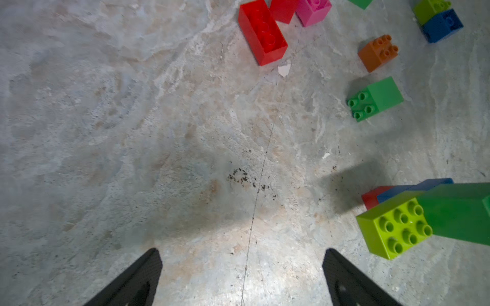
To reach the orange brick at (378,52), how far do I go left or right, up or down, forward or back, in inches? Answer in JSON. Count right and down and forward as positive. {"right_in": 7.2, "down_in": -4.0, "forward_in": 8.0}
